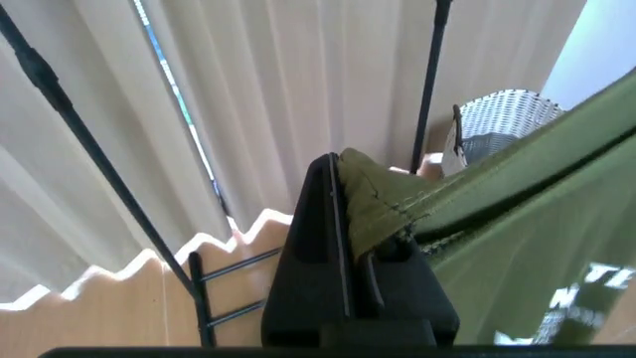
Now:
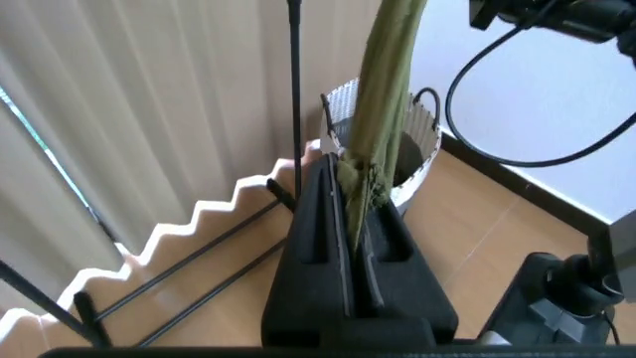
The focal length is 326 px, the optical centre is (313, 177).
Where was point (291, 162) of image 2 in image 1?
[406, 173]
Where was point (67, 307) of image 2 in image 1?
[181, 262]
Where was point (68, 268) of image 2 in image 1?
[189, 229]
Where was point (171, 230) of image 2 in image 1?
[276, 217]
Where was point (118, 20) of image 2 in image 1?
[267, 13]
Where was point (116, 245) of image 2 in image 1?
[228, 219]
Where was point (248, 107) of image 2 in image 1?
[372, 110]
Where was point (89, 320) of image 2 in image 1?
[196, 279]
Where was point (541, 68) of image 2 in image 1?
out of view
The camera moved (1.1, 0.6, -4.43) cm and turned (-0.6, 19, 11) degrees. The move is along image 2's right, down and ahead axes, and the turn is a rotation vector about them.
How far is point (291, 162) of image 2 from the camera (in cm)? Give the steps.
Match in image 1: (406, 173)
Lens distortion: small
Corrected for the turn = (406, 173) rotated by (0.6, -19, -11) degrees = (293, 163)
Shift in x = 293 - 291 = 2 px, too small to triangulate
Depth ≈ 141.0 cm
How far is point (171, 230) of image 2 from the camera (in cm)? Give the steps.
Match in image 1: (276, 217)
Lens distortion: small
Corrected for the turn = (276, 217) rotated by (0.6, -19, -11) degrees = (168, 235)
Shift in y = 235 - 230 = 5 px, too small to triangulate
Depth ≈ 117.2 cm
